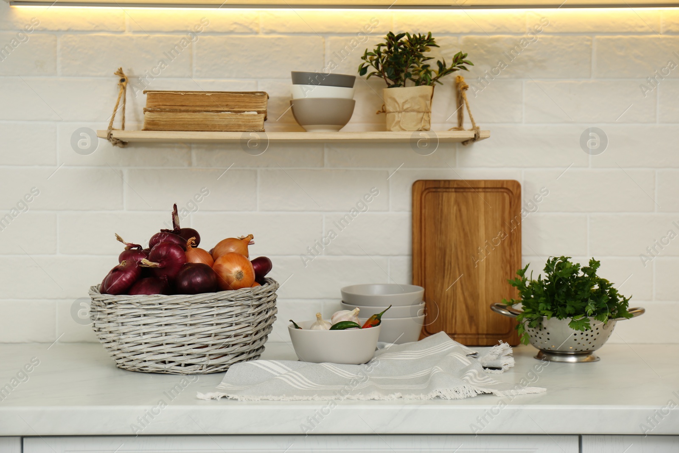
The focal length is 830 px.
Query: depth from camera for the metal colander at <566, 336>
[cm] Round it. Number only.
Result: 164
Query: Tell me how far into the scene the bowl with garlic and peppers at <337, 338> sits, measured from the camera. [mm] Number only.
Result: 1527
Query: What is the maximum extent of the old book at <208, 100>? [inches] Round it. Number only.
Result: 10
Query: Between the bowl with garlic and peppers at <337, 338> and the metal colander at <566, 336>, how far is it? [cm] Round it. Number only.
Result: 46
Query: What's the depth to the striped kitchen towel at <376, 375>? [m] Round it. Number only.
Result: 1.52
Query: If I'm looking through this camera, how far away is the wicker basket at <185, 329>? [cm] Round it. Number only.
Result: 150
